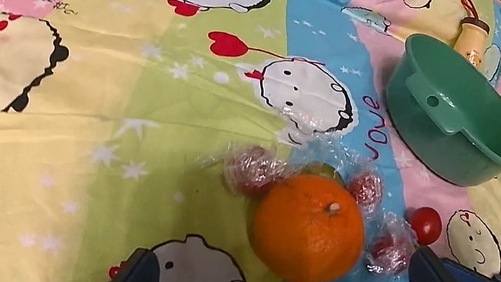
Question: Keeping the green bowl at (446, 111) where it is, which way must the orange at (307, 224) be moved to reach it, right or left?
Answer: Right.

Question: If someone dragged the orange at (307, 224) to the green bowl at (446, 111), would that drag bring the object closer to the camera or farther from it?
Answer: Farther.

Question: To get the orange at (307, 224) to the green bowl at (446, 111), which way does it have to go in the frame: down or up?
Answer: Up.

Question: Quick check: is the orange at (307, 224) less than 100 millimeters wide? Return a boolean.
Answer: True

